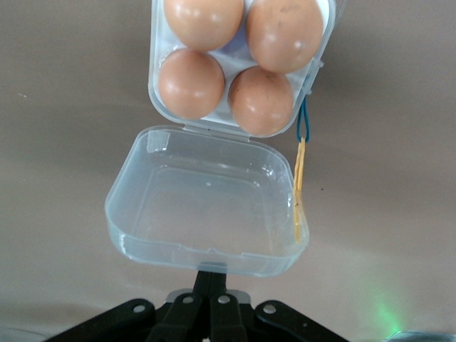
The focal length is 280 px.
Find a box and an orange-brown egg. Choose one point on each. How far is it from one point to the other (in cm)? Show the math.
Box: pixel (317, 68), depth ≈ 17.6 cm
Orange-brown egg: pixel (190, 83), depth ≈ 16.4 cm
Offset across the image ≈ 8.1 cm
Depth offset = 17.6 - 16.4 = 1.2 cm
Straight-line distance = sqrt(offset across the image^2 + depth offset^2) = sqrt(8.1^2 + 1.2^2) = 8.2 cm
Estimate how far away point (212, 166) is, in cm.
21.1
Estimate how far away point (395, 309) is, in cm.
46.3
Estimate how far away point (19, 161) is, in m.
0.256
